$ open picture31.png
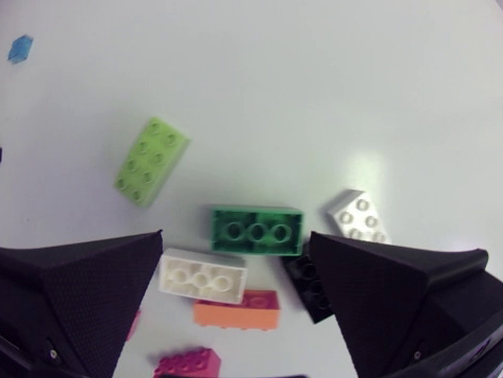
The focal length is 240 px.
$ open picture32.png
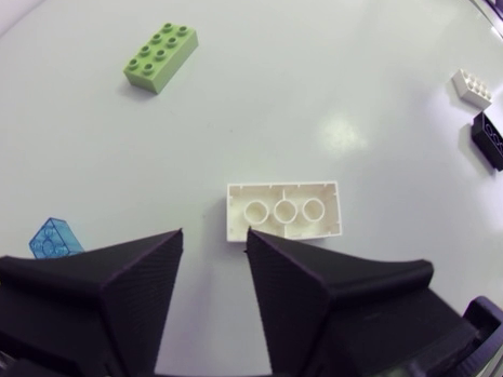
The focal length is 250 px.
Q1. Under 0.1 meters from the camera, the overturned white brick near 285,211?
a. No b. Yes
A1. a. No

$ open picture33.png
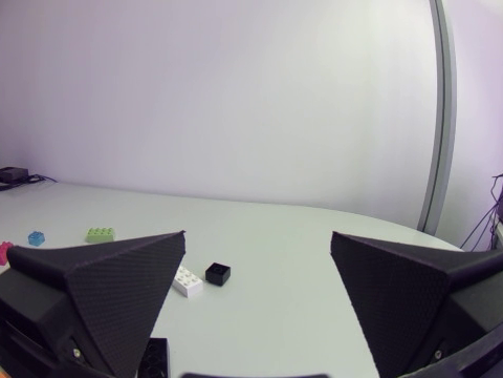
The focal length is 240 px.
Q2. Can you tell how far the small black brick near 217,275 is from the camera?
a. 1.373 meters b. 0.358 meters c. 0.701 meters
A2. b. 0.358 meters

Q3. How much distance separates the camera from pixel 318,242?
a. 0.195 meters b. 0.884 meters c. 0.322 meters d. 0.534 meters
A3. d. 0.534 meters

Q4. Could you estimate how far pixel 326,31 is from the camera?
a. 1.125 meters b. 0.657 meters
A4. b. 0.657 meters

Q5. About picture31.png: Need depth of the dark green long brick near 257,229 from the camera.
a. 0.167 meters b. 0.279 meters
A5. a. 0.167 meters

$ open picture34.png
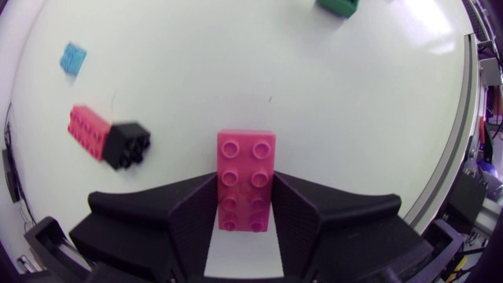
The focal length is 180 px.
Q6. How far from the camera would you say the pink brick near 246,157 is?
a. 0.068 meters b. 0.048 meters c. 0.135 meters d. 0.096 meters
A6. d. 0.096 meters

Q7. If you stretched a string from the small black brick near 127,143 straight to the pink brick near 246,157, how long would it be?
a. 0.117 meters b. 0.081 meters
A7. b. 0.081 meters

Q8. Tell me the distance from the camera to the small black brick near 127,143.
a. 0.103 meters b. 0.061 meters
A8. a. 0.103 meters

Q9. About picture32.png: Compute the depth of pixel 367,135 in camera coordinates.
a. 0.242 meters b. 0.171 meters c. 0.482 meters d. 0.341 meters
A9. b. 0.171 meters

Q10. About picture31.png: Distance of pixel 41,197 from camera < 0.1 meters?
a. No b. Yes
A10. a. No

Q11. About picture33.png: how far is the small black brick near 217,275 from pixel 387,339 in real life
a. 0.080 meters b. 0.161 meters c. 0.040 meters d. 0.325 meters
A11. d. 0.325 meters

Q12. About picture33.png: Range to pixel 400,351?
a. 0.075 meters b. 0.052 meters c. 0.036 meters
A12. b. 0.052 meters

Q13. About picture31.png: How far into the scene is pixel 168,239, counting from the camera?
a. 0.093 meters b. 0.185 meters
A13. b. 0.185 meters

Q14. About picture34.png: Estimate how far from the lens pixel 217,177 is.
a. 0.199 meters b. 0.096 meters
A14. b. 0.096 meters

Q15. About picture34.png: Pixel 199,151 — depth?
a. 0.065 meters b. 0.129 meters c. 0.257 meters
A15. b. 0.129 meters

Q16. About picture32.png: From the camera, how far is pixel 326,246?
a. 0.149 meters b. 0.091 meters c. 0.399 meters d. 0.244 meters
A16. a. 0.149 meters

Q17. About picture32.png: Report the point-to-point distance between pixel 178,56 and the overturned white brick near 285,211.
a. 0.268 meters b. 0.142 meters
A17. b. 0.142 meters

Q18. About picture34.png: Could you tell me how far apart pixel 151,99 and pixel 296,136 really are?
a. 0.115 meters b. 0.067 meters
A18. a. 0.115 meters

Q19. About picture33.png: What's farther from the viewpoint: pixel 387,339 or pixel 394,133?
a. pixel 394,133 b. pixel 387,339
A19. a. pixel 394,133

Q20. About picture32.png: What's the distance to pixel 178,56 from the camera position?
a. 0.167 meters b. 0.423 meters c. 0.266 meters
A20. a. 0.167 meters

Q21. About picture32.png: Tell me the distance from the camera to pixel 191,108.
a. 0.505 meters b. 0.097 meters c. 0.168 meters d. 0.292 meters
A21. c. 0.168 meters

